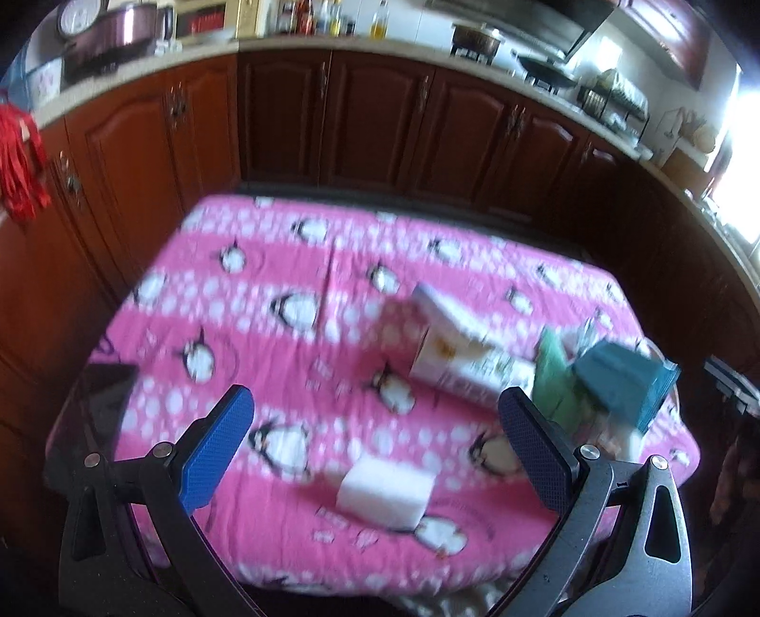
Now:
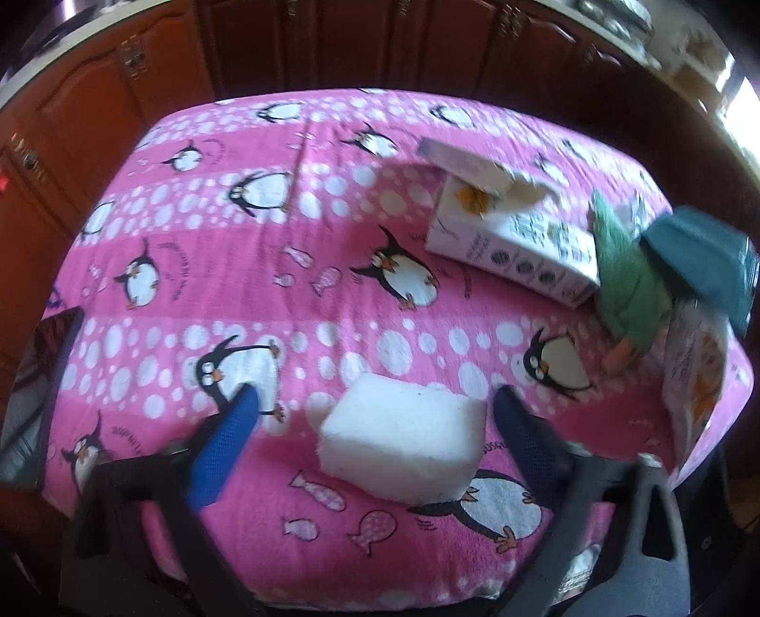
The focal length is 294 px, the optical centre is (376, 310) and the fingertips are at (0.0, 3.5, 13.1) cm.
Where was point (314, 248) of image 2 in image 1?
[334, 365]
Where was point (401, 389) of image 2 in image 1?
[385, 463]
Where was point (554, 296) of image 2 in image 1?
[496, 410]
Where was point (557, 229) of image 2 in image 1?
[504, 364]
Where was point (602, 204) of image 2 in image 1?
[548, 338]
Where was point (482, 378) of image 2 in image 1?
[438, 460]
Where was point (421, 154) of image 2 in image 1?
[415, 298]
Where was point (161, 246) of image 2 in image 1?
[216, 338]
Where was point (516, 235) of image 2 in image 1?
[470, 372]
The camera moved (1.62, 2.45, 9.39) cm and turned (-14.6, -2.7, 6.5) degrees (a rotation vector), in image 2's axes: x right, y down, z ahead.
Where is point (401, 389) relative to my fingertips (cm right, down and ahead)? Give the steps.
In image 1: (385, 463)
Lens distortion: too large to triangulate
Estimated depth ≈ 11.5 cm
Right of the camera = (x - centre x) × depth / focal length = (401 - 376) × 11.5 / 294 = 1.0 cm
Down from the camera = (y - centre y) × depth / focal length = (389 - 310) × 11.5 / 294 = 3.1 cm
Offset = (right, down, depth) - fingertips = (1.0, 3.1, 11.5) - (0.0, 3.5, 13.1) = (1.0, -0.4, -1.6) cm
Is that point where the fingertips would close? yes
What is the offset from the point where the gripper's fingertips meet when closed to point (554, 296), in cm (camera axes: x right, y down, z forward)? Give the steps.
In image 1: (496, 410)
Lens distortion: too large to triangulate
Estimated depth ≈ 17.2 cm
Right of the camera ≈ 12.0 cm
Down from the camera ≈ -0.9 cm
Offset = (right, down, depth) - fingertips = (12.0, -0.9, 17.2) - (0.0, 3.5, 13.1) = (12.0, -4.4, 4.1) cm
Is that point where the fingertips would close? no
